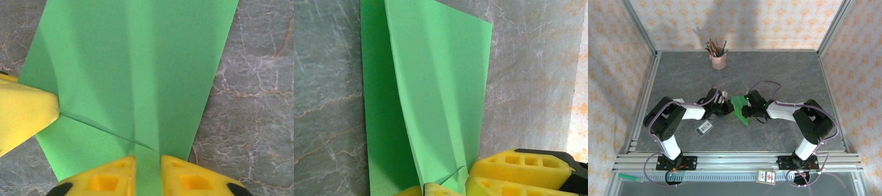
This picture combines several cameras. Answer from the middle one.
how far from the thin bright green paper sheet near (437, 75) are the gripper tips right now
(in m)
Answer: 0.063
